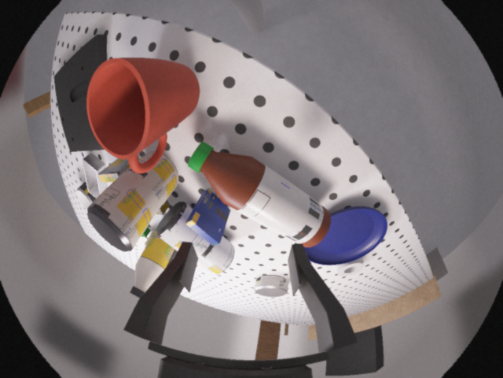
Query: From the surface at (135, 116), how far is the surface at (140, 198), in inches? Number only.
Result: 3
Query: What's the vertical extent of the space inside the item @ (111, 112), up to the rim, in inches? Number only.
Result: 3
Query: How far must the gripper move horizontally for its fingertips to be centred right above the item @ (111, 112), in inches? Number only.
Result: 6
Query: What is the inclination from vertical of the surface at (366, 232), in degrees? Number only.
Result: 90
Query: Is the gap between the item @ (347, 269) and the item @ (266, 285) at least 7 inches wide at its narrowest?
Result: No
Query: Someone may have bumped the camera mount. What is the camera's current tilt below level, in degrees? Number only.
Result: 52
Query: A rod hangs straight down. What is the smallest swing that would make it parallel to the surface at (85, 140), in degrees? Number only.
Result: 90
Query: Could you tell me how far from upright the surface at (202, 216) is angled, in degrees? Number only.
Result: 0
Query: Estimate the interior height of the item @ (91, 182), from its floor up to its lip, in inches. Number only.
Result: 1
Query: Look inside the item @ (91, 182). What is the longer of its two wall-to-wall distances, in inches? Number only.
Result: 4
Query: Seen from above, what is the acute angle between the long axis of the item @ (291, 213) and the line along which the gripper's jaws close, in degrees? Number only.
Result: 34
